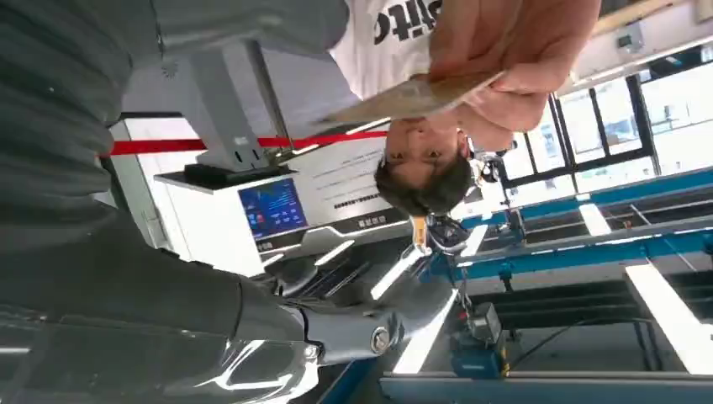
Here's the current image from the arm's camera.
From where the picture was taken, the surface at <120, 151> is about 1.14 m away.
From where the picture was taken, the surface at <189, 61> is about 1.32 m away.
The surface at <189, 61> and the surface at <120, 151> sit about 0.41 m from each other.
